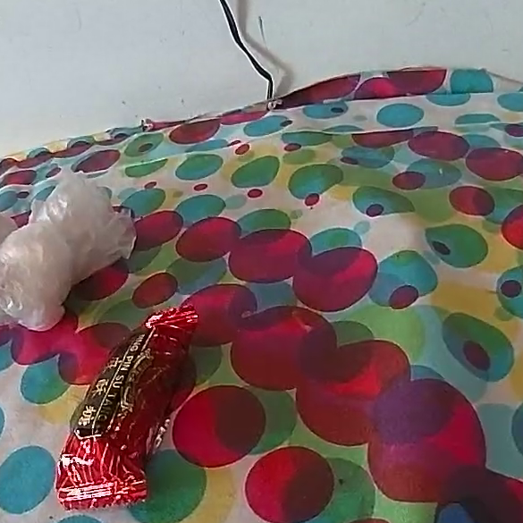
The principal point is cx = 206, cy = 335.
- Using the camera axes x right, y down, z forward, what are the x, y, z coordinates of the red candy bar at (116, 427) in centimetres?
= (-2.5, 2.3, 14.8)
